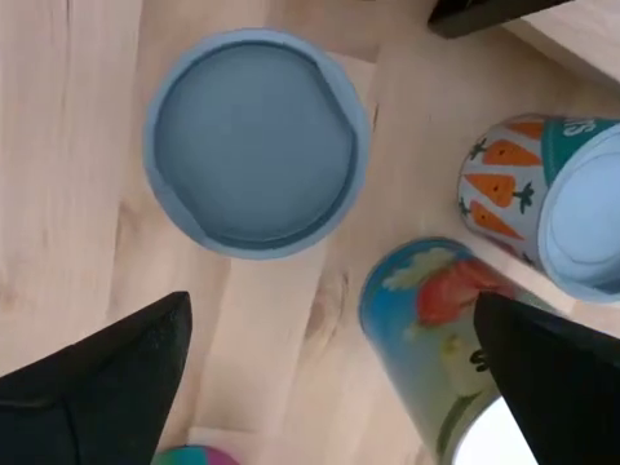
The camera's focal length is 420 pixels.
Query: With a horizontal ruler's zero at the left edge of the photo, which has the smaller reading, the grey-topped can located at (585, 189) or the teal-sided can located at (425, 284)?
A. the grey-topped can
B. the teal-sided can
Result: B
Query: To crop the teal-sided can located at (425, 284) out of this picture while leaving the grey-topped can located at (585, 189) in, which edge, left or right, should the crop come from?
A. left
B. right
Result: A
